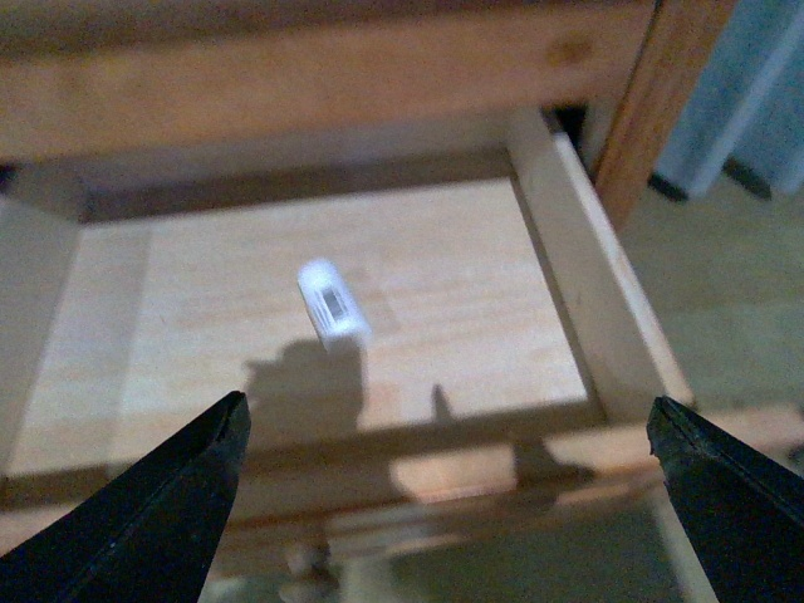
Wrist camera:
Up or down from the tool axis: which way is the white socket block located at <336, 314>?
Move the gripper down.

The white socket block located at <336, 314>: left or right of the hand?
I'd say left.

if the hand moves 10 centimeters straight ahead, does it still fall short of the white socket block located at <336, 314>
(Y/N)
Y

